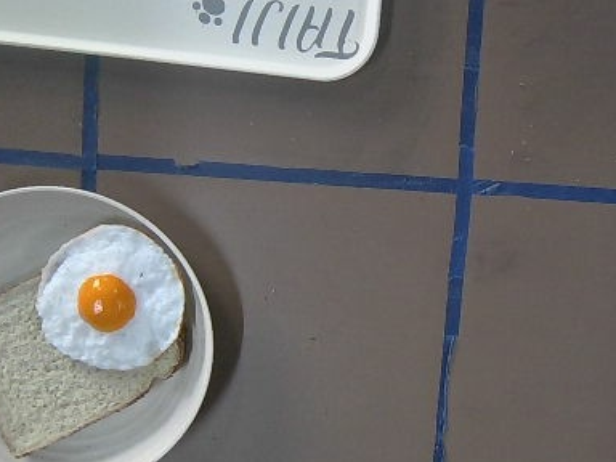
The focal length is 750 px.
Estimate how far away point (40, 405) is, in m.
0.467
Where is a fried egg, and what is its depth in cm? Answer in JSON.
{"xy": [113, 292], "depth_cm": 45.1}
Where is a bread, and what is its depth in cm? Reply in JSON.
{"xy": [40, 393], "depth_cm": 46.7}
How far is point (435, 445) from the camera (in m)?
0.505
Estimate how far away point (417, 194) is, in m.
0.486
